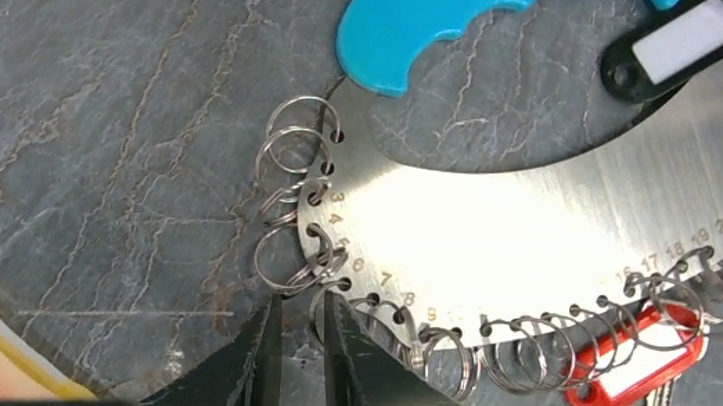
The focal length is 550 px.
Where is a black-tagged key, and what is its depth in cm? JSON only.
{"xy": [683, 39], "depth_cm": 16.9}
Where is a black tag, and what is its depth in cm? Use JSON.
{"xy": [628, 83], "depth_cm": 16.9}
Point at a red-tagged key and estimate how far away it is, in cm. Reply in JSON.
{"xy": [625, 385], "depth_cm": 17.0}
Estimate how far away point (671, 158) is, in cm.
17.2
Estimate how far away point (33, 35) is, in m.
0.150
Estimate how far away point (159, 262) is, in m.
0.156
